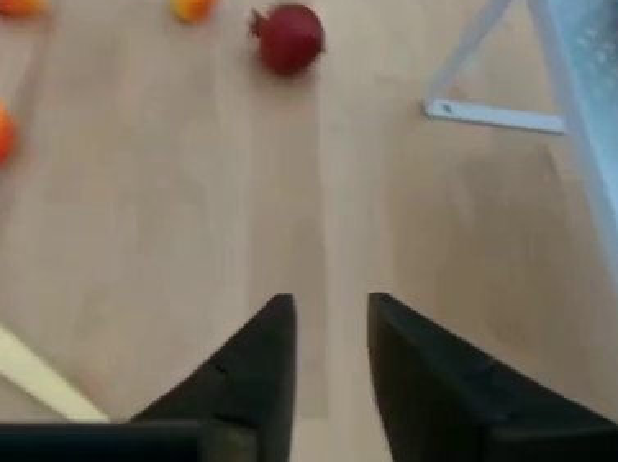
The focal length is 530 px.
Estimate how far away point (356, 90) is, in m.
0.397
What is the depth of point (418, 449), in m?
0.076
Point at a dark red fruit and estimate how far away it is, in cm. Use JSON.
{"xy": [287, 30], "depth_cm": 35.8}
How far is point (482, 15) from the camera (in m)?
0.324
